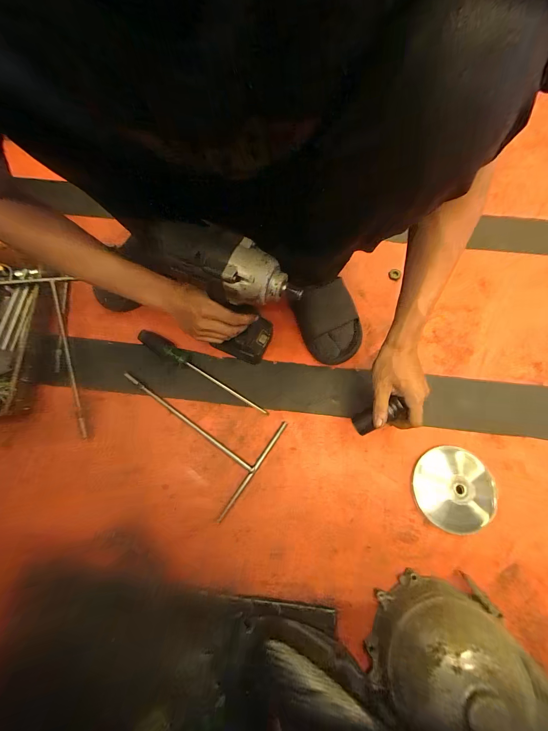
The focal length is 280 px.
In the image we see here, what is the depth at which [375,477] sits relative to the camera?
474 millimetres

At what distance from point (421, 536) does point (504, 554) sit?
12.6 centimetres

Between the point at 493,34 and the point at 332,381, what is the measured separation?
45.5 centimetres

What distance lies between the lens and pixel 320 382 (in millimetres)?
550

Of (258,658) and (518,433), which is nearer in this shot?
(258,658)

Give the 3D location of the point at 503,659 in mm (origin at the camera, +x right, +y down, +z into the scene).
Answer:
(275, 352, 330)

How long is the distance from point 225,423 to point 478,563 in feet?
1.531

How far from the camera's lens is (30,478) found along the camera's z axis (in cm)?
48.1

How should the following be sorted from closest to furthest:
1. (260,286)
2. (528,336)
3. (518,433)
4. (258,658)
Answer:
(260,286) → (258,658) → (518,433) → (528,336)

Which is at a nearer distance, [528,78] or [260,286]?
[528,78]

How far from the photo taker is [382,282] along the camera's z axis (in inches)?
23.37

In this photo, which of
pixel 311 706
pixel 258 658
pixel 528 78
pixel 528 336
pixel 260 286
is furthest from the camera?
pixel 528 336

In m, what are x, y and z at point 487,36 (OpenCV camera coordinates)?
(0.104, -0.159, 0.134)

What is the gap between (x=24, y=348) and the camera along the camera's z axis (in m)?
0.474

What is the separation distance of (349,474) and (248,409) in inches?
8.36

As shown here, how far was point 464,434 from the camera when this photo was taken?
1.605 feet

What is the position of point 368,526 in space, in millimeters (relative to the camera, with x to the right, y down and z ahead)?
(155, 266, 455)

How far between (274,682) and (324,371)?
1.536 feet

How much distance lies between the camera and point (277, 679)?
372 mm

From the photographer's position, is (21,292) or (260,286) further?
(21,292)

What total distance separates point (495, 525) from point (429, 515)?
10.4 centimetres

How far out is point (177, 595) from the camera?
43.7cm

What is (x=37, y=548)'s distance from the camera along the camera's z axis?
18.58 inches
